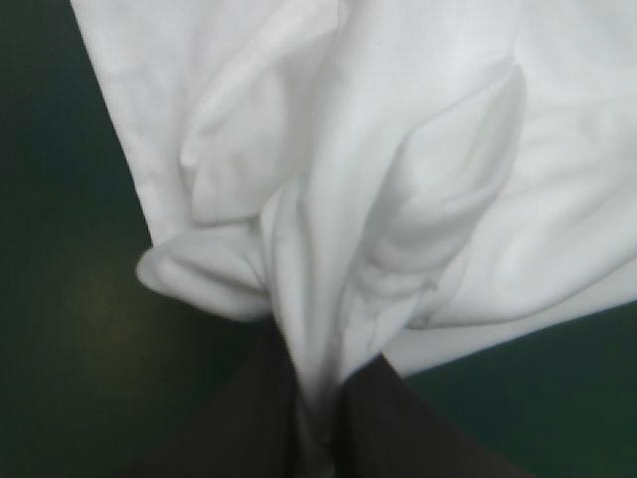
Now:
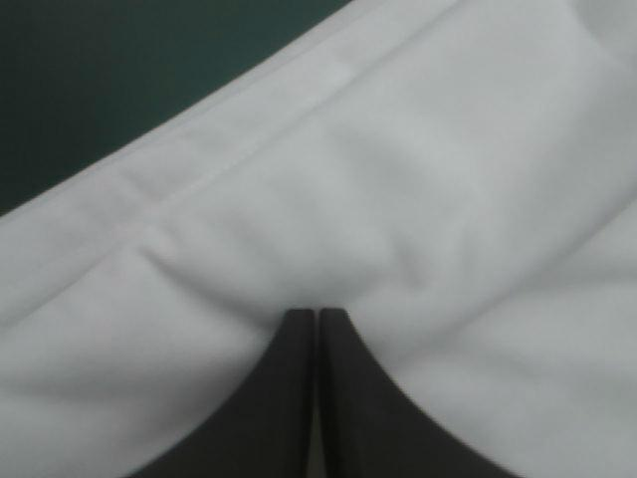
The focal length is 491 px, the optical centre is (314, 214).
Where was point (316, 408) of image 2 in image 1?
on the gripper
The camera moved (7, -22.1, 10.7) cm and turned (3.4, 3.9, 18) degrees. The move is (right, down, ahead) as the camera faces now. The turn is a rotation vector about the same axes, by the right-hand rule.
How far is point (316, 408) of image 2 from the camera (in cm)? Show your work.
Same point in image 1: it moves with the camera, so can't triangulate
Depth ≈ 11.4 cm
